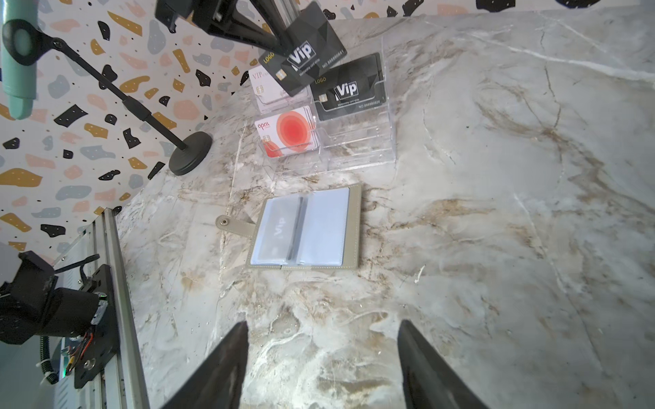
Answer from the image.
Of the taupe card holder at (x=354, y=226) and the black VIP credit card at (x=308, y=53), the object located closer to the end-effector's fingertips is the taupe card holder.
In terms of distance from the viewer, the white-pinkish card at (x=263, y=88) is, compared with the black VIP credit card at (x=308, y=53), farther.
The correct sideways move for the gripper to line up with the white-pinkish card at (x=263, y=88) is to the left.
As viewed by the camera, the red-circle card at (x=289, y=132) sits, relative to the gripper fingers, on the left.
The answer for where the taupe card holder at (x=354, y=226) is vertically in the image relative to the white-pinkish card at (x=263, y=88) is down.
